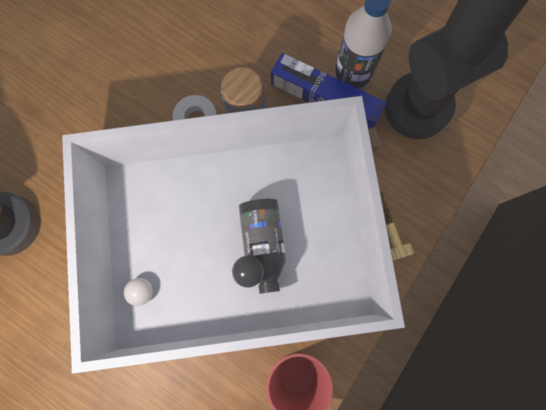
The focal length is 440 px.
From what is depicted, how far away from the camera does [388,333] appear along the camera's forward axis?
59.18 inches

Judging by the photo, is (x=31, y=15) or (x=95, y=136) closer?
(x=95, y=136)

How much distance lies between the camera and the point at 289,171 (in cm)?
68.7

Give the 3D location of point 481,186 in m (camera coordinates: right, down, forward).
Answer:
(0.758, -0.068, 1.598)

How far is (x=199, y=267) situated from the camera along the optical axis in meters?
0.66

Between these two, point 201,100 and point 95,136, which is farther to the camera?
point 201,100

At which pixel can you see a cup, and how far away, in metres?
(299,384), 0.625 metres

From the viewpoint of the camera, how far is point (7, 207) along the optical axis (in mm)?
641

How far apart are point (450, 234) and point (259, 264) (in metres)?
1.18

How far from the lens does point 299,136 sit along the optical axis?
675 millimetres

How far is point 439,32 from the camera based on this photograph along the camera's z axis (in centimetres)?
52.4

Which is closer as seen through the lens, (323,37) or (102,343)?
(102,343)

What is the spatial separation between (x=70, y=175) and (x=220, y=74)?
11.57 inches

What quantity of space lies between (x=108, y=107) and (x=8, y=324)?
0.36m

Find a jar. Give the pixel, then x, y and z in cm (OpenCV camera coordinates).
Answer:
(242,91), at (-4.1, -15.5, 59.9)

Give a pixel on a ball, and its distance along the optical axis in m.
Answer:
[138, 292], 0.616 m

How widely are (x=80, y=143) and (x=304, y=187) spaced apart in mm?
325

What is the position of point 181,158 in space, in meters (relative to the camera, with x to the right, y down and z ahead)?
(-0.145, -0.074, 0.694)

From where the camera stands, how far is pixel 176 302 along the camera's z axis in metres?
0.65

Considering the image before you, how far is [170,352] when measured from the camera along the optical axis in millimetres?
525
